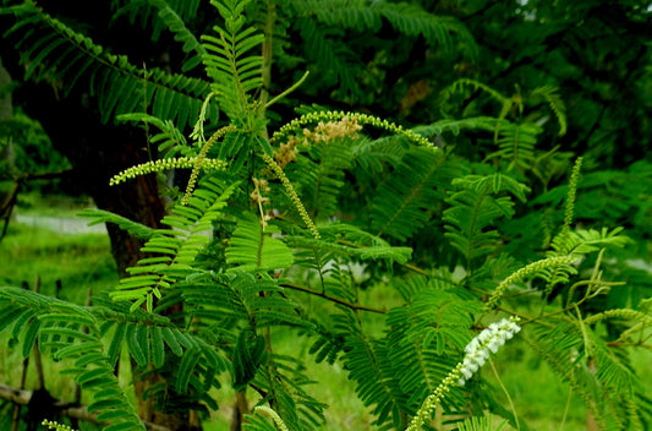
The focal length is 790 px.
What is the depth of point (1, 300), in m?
0.393
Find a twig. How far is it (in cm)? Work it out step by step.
Position in the image: (334, 299)
Edges: (281, 284), (384, 312)
Apparent size = sqrt((384 - 281)^2 + (312 - 284)^2) = 107 px
Real size: about 7.3 cm
Distance = focal length * real size / apparent size = 790 * 7.3 / 107 = 53.9 cm
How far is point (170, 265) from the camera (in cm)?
39.4
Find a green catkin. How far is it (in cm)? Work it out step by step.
Position in the image: (351, 116)
Edges: (280, 127), (438, 148)
Apparent size = sqrt((438 - 280)^2 + (148 - 127)^2) = 159 px
Real size: about 9.2 cm
Distance = focal length * real size / apparent size = 790 * 9.2 / 159 = 45.7 cm
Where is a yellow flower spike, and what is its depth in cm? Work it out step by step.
Position in the image: (292, 195)
Edges: (263, 153), (319, 238)
Apparent size = sqrt((319 - 263)^2 + (238 - 153)^2) = 102 px
Real size: about 5.5 cm
Distance = focal length * real size / apparent size = 790 * 5.5 / 102 = 42.6 cm
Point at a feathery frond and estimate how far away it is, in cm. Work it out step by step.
Position in the image: (175, 245)
Edges: (131, 309), (236, 183)
Apparent size = sqrt((236 - 131)^2 + (309 - 183)^2) = 164 px
Real size: about 8.2 cm
Distance = focal length * real size / apparent size = 790 * 8.2 / 164 = 39.5 cm
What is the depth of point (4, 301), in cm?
39.3
